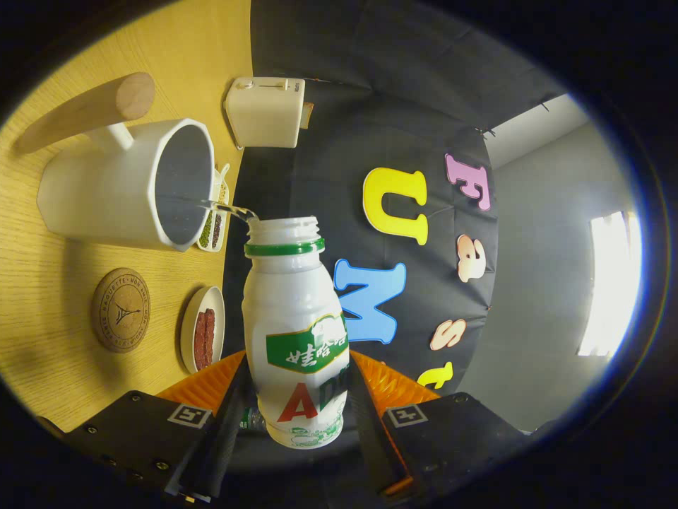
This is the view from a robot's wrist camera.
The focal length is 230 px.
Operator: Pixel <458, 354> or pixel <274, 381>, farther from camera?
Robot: pixel <458, 354>
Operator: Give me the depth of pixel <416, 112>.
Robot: 77.6 cm
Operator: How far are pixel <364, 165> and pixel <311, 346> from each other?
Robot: 75.4 cm
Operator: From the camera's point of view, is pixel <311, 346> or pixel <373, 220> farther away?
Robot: pixel <373, 220>
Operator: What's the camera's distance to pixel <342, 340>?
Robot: 11.2 cm
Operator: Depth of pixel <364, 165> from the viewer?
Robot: 73.2 cm
